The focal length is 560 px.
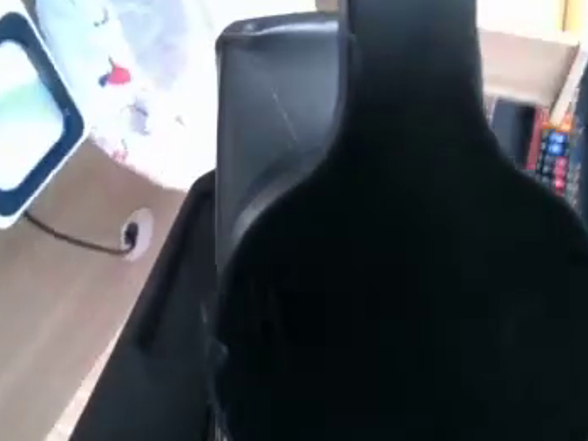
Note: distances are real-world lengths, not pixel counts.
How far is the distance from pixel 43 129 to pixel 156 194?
28.3 centimetres

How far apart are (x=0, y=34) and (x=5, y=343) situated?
262 millimetres

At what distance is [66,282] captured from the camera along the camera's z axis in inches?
19.23

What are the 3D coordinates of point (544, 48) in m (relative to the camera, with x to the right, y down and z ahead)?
(0.391, -0.270, 0.881)

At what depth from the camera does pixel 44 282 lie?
0.46 metres

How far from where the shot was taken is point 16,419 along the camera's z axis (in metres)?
0.48

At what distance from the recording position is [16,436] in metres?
0.48

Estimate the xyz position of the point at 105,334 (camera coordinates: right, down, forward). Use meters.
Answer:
(-0.201, 0.122, 0.584)

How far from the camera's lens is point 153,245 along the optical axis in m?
0.62

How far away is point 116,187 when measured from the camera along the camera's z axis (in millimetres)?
522

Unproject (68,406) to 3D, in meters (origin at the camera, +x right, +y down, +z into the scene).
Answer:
(-0.224, 0.184, 0.542)

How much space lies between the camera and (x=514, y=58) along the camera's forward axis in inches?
35.70

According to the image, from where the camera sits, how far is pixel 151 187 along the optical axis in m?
0.58

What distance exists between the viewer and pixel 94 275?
0.53 metres
